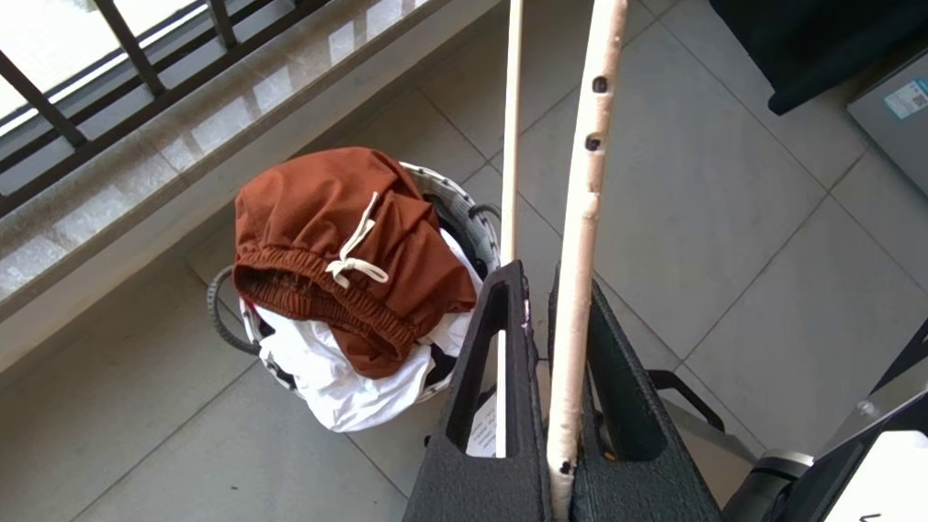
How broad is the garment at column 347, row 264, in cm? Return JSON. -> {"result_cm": 28.9}
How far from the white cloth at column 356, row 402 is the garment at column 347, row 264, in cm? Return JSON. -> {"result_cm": 19.5}
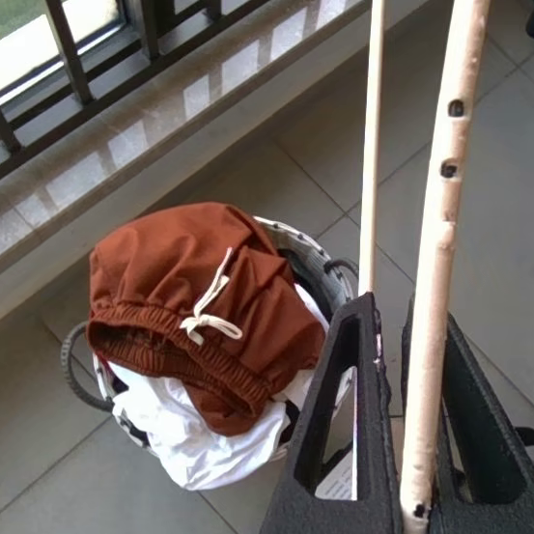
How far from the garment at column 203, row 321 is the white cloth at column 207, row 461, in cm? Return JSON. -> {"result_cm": 19.6}
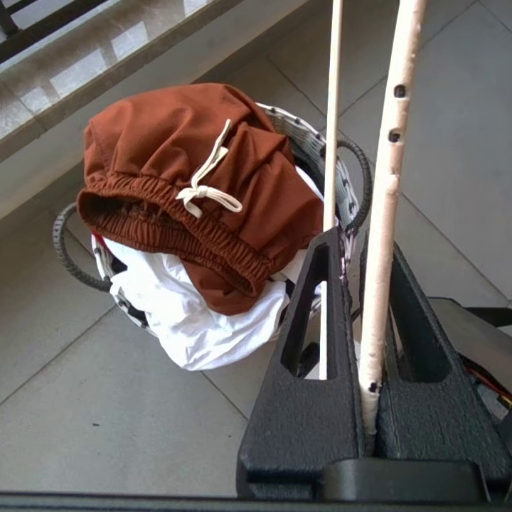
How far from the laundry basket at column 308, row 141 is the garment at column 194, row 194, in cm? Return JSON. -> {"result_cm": 24.7}
